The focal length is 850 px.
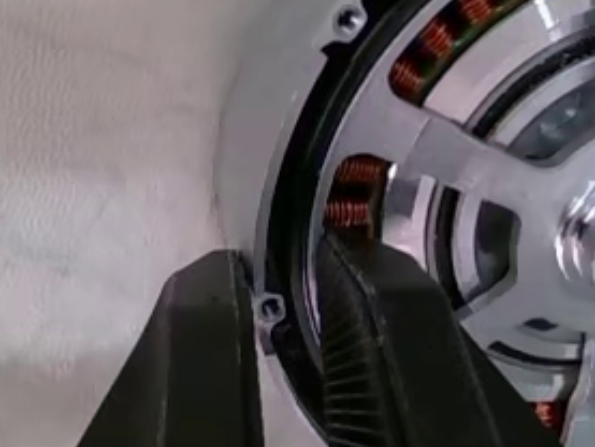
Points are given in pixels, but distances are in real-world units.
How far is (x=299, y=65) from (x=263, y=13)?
2.8cm

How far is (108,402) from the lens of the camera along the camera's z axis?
0.071 m

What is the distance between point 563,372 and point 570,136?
36 millimetres

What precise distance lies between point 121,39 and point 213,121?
0.019 metres

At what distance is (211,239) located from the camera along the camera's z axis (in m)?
0.136

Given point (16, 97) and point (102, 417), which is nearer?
point (102, 417)

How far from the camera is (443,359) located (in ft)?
0.243

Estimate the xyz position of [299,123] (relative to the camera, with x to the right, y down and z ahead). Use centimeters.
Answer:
(0.0, -1.2, 10.3)

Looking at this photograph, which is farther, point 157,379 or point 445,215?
point 445,215

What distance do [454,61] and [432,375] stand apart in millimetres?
48

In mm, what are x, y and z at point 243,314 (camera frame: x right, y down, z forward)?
(-5, 9, 80)

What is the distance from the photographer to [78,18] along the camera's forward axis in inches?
4.55

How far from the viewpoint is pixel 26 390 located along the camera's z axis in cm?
13.2

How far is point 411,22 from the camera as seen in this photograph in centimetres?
9.9

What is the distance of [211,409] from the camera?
6.8 centimetres

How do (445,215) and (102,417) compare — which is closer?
(102,417)

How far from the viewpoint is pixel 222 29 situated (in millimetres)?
125

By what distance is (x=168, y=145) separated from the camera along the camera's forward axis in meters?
0.128

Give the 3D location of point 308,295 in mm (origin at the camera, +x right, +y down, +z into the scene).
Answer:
(1, 9, 111)

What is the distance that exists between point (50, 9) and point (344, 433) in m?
0.070
